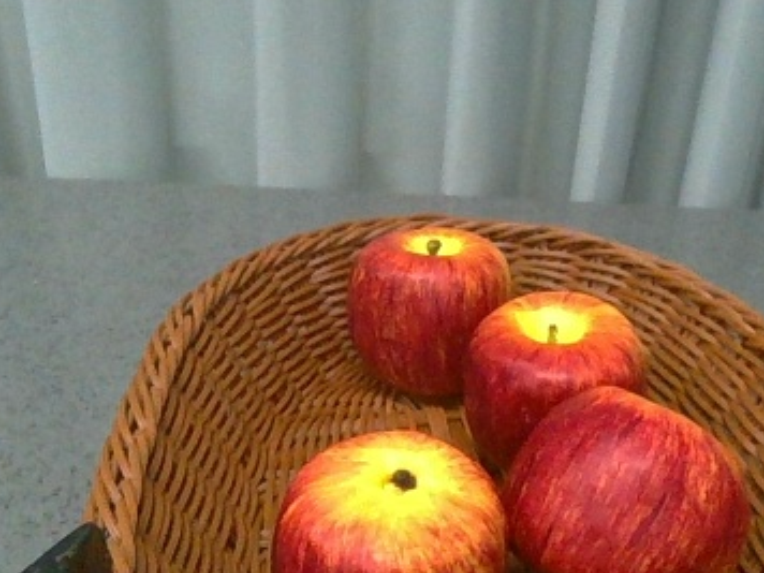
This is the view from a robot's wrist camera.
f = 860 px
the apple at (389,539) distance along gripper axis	0.09 m
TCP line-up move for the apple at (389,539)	left 0.01 m and down 0.08 m
